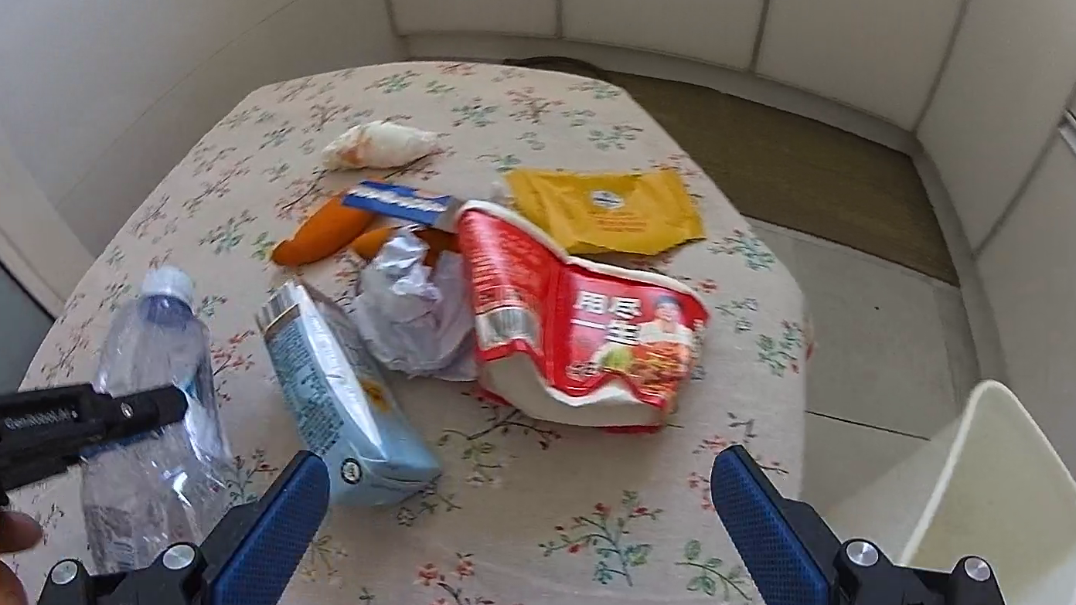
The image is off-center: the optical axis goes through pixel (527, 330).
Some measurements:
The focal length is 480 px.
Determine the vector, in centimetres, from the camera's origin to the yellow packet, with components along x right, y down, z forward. (5.7, -7.3, 30.1)
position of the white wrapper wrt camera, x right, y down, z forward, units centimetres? (-10.3, -13.5, 33.4)
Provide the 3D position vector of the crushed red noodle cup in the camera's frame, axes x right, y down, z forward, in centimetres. (2.8, 0.0, 23.4)
